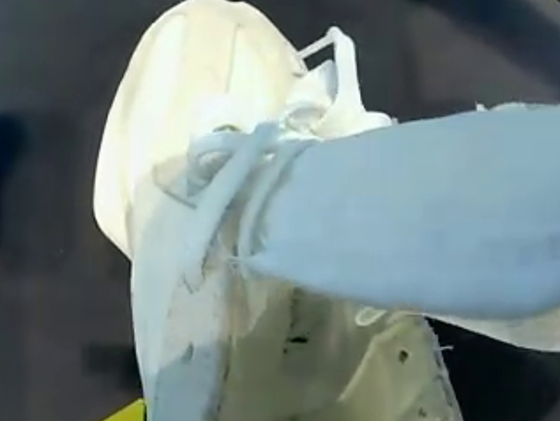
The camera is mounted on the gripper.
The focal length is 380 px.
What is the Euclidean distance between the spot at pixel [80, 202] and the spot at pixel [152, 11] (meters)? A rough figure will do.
Estimated: 0.14 m.
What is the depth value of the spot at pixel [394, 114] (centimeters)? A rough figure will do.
It's 22 cm away.
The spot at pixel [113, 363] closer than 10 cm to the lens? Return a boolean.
false
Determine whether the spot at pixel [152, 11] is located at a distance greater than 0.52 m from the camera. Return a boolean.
false
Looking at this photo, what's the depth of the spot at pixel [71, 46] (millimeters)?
The depth is 215 mm.
